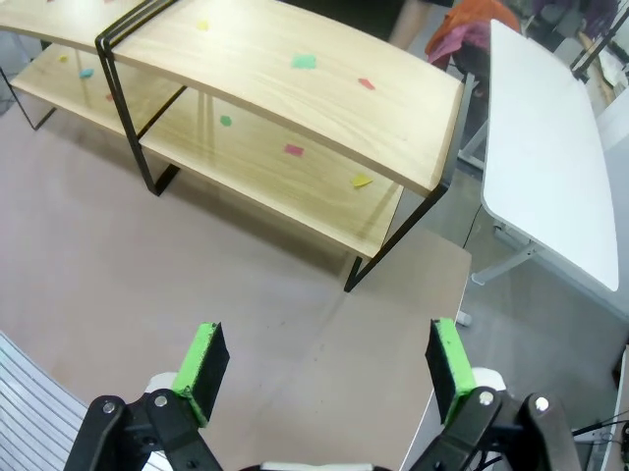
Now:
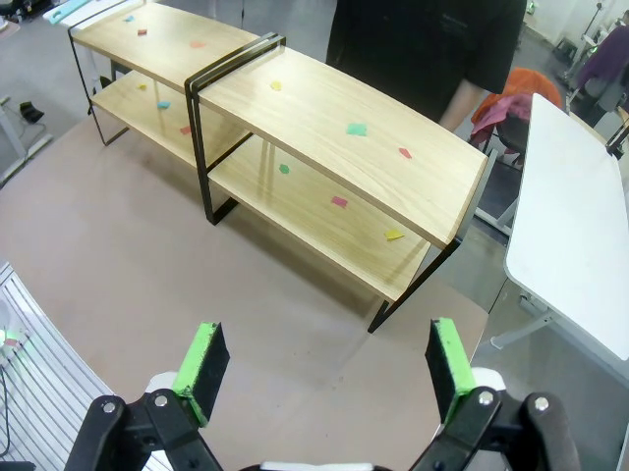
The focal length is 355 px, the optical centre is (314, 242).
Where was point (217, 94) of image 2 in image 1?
[134, 47]
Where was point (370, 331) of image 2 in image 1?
[346, 290]
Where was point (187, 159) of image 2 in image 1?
[115, 128]
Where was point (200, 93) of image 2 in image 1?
[114, 50]
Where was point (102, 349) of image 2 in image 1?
[62, 358]
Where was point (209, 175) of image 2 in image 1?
[141, 141]
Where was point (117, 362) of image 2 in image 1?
[80, 369]
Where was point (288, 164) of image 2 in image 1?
[229, 114]
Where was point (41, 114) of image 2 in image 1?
out of view
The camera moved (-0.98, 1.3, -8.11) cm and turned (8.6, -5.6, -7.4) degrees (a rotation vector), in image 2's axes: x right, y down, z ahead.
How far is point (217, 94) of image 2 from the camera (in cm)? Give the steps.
Match in image 1: (134, 47)
Lens distortion: too large to triangulate
Depth by eye ≈ 45.9 cm
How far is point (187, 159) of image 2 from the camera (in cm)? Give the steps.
Match in image 1: (115, 128)
Lens distortion: too large to triangulate
Depth by eye ≈ 62.0 cm
